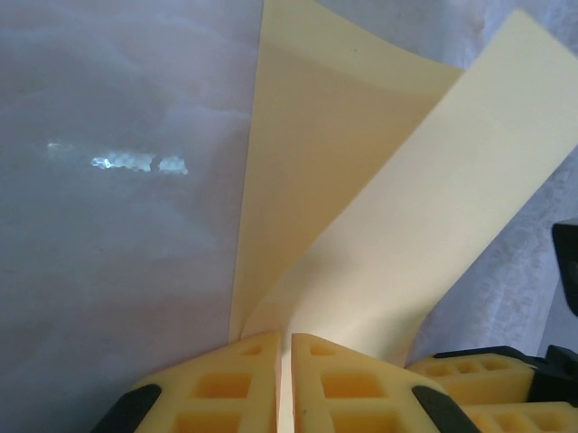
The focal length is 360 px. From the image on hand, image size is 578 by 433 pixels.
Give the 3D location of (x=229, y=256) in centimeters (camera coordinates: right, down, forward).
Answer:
(-1.2, 0.8, 7.8)

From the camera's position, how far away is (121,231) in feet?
0.199

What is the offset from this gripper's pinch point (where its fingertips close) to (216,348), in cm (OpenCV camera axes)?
(-1.6, -0.5, -1.2)

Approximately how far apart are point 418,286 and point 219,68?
0.368ft

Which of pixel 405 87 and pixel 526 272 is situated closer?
pixel 405 87

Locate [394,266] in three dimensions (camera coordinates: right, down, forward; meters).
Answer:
(0.038, 0.016, 0.122)

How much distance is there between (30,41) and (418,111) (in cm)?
9.8

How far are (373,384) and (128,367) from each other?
0.153 ft

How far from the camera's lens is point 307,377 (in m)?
0.066

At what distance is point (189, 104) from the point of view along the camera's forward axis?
6.4 cm

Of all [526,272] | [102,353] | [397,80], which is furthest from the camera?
[526,272]

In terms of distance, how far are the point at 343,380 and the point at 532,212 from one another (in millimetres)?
255

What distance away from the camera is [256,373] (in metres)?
0.068

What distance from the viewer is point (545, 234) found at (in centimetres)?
30.6

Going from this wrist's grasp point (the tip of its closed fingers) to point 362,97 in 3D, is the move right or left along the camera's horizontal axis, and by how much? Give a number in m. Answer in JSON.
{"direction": "right", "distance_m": 0.020}

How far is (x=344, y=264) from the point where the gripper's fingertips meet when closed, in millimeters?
29

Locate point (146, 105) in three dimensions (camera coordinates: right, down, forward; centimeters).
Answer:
(-2.3, -1.9, 5.9)

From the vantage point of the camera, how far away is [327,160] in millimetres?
90

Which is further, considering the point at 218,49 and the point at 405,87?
the point at 405,87

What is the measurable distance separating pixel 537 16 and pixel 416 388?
19.8 centimetres

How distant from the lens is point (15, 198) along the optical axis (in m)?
0.050

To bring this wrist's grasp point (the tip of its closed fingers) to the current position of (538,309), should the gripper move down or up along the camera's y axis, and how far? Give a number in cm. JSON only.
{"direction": "down", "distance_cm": 6.2}

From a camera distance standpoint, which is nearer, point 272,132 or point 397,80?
point 272,132

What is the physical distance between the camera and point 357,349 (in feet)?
0.404

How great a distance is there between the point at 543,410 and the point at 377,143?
86 millimetres

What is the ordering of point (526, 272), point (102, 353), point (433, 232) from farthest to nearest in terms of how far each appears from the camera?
point (526, 272) → point (433, 232) → point (102, 353)

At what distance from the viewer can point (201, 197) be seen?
0.070 m
